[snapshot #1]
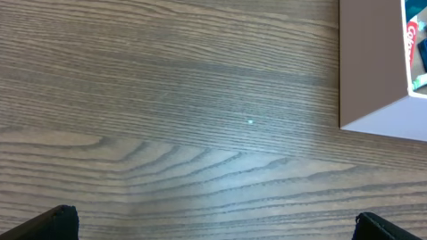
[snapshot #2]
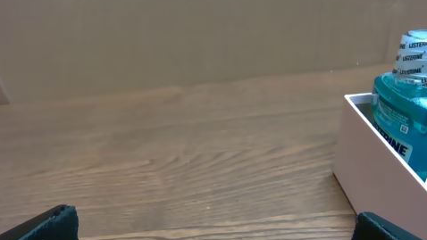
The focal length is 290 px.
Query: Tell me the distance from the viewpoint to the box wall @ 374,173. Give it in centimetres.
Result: 24.1
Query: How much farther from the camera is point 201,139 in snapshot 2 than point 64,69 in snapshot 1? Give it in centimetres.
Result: 14.2
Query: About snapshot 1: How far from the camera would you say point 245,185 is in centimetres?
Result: 27.6
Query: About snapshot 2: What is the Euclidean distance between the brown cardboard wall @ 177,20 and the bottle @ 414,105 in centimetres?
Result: 43.3
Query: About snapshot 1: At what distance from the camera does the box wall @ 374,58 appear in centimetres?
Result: 24.7
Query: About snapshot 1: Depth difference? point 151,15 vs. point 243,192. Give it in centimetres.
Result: 4.3
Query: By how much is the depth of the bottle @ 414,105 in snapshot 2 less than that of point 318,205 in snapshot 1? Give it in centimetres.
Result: 6.5
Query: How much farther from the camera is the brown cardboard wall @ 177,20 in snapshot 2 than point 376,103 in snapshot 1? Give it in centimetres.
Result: 30.9
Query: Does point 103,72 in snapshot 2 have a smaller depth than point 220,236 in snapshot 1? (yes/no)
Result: No
